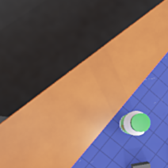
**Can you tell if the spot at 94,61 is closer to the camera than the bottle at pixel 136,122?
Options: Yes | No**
No

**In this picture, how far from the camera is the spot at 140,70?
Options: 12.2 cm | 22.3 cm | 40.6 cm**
40.6 cm

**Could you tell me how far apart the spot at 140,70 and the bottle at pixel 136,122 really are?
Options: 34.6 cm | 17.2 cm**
17.2 cm

